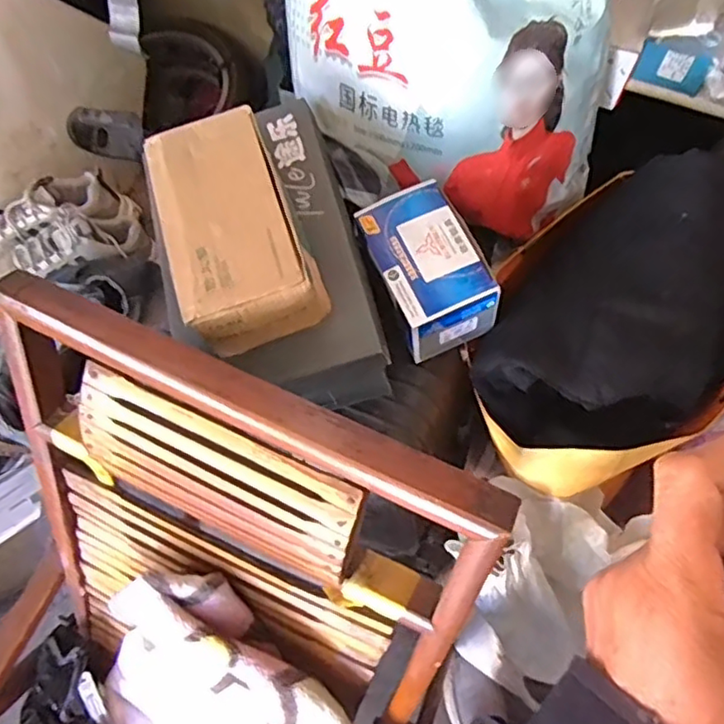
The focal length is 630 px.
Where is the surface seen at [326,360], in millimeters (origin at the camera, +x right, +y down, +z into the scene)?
(-31, -1, 536)

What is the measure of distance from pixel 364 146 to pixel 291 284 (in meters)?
0.217

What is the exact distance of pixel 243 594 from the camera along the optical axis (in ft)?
2.021

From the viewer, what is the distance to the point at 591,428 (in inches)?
24.85

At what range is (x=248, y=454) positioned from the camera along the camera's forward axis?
1.508 ft

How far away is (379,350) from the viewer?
528mm

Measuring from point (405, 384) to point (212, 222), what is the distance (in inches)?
9.84

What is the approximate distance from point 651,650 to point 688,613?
0.019 meters

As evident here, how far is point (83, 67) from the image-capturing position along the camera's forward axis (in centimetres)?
93.5

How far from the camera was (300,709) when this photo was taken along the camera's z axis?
0.591 metres

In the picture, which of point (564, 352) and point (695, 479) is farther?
point (564, 352)

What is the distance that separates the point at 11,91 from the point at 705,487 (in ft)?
3.171

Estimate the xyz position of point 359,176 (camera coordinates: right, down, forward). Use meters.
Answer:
(-0.002, -0.199, 0.675)

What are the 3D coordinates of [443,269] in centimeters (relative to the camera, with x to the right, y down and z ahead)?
(7.4, -8.4, 57.1)

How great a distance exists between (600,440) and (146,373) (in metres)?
0.437

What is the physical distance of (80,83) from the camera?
0.936 metres

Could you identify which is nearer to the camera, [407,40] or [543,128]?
[407,40]

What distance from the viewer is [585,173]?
715 millimetres

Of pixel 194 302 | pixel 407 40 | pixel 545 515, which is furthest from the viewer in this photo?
pixel 545 515

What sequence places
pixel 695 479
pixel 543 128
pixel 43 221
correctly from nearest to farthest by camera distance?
pixel 695 479 < pixel 543 128 < pixel 43 221

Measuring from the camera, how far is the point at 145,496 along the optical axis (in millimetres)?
590

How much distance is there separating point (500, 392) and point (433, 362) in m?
0.075

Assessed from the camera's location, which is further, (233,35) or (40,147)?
(233,35)
